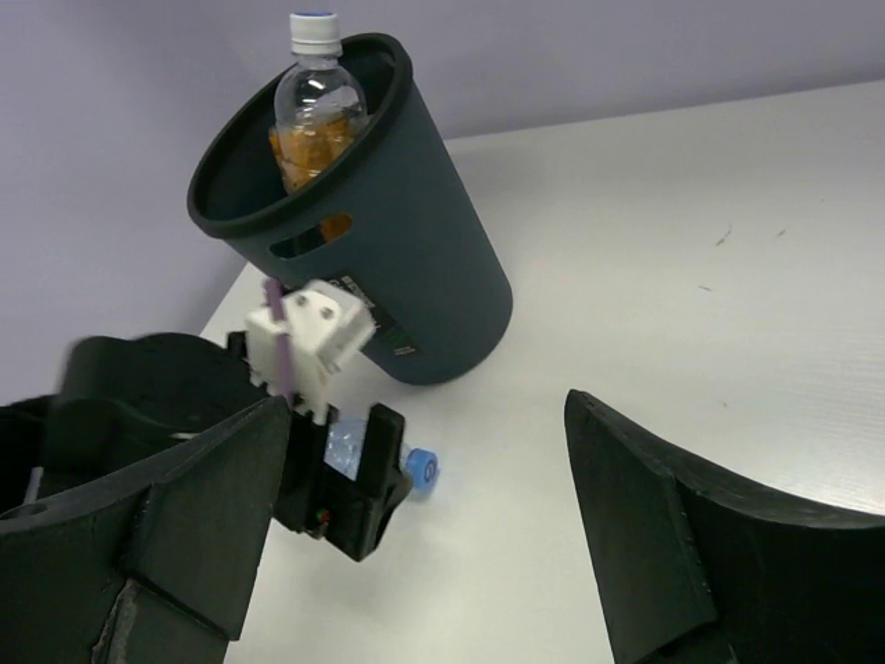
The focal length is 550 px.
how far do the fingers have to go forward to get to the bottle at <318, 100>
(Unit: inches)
The bottle at <318, 100>: 10.6 inches.
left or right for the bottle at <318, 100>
It's left for the bottle at <318, 100>.
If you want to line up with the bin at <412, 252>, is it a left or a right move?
Left, no doubt.
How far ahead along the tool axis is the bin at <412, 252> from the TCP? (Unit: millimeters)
Looks like 220 millimeters.
